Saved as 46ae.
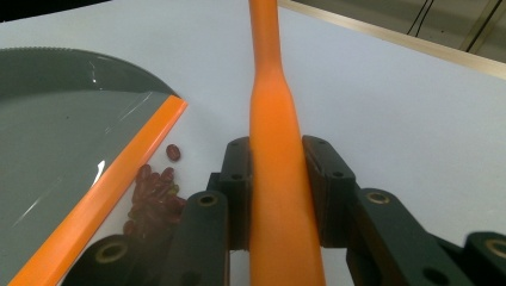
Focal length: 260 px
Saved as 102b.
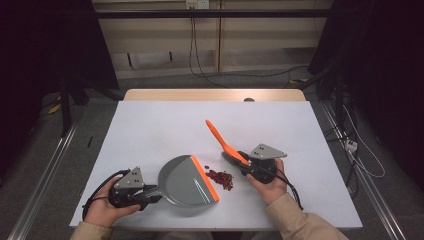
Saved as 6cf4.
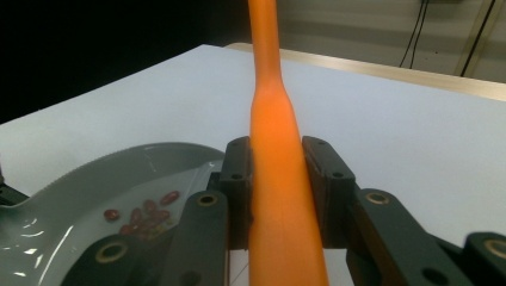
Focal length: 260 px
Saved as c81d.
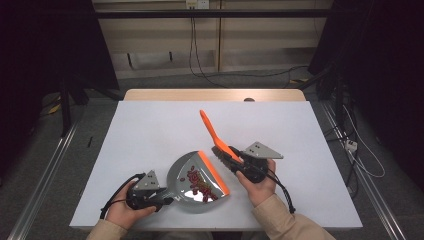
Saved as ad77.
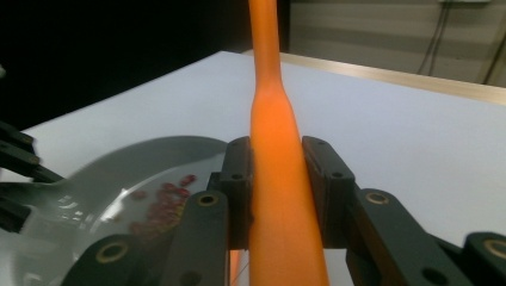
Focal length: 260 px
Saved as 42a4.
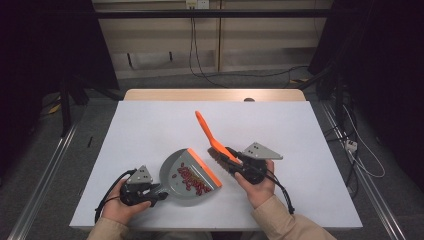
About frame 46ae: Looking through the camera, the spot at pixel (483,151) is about twenty centimetres away.
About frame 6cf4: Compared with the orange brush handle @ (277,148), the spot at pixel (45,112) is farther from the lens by twenty-nine centimetres.
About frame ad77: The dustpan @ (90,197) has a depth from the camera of twenty-two centimetres.
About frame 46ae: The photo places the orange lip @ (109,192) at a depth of sixteen centimetres.
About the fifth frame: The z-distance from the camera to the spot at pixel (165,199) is twenty-three centimetres.
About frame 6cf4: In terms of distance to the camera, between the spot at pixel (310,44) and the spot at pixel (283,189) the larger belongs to the spot at pixel (310,44).
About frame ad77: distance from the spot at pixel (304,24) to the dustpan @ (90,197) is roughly one hundred fifty-two centimetres
